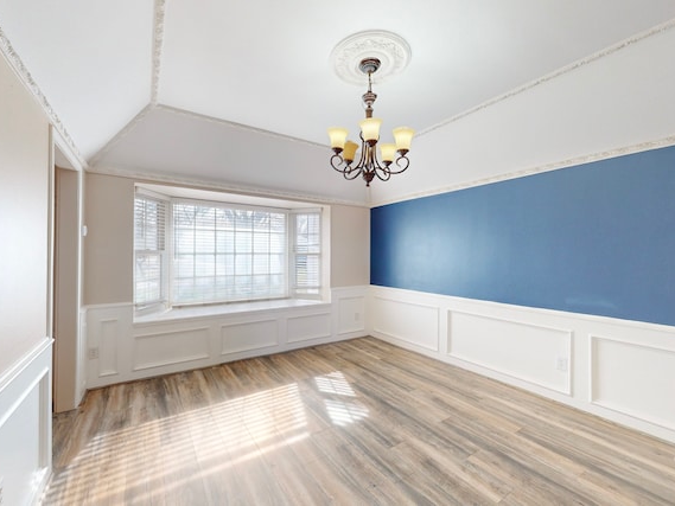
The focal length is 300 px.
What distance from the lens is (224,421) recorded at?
2.36 meters

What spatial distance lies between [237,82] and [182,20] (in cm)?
63

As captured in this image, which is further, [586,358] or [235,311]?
[235,311]

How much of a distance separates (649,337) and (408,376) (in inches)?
78.8

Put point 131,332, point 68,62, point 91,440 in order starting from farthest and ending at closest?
point 131,332, point 91,440, point 68,62

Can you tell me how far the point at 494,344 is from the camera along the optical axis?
10.9ft

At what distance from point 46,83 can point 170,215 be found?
233cm

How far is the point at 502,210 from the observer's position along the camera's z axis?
10.7 ft

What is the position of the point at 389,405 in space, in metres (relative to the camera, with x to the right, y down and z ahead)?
(0.46, 1.37, 2.68)

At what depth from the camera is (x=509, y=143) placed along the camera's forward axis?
9.54 feet

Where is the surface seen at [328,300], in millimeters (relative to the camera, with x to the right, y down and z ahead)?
(-156, 720, 4497)

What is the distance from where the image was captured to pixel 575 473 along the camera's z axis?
74.9 inches

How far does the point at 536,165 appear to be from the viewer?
2964mm

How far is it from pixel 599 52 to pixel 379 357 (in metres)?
3.48

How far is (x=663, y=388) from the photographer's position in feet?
7.64

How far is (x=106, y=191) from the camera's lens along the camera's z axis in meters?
2.82

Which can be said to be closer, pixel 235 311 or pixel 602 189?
pixel 602 189

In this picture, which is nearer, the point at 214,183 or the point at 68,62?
the point at 68,62

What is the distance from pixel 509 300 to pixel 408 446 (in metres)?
1.93

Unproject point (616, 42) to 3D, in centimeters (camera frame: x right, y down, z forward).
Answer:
(173, -131, 192)

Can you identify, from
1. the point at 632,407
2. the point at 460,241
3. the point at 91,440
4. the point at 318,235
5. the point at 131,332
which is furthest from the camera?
the point at 318,235

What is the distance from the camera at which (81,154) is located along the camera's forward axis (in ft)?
8.00

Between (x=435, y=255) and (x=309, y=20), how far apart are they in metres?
2.98
